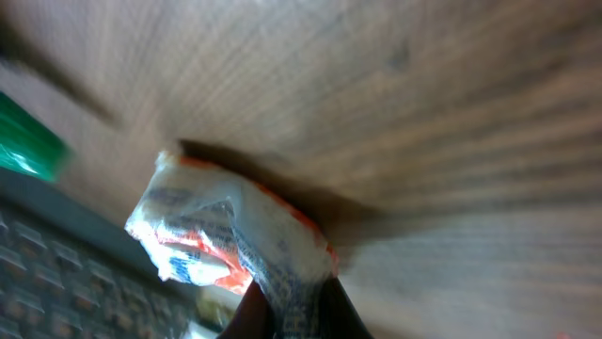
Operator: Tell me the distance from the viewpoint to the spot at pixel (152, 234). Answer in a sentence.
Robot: Seen from the camera, the spot at pixel (152, 234) lies at a depth of 8.4 cm.
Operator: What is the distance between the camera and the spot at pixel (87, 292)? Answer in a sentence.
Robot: The distance from the camera to the spot at pixel (87, 292) is 29.4 cm.
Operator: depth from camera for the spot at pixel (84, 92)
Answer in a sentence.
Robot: The distance from the camera to the spot at pixel (84, 92) is 9.1 cm.
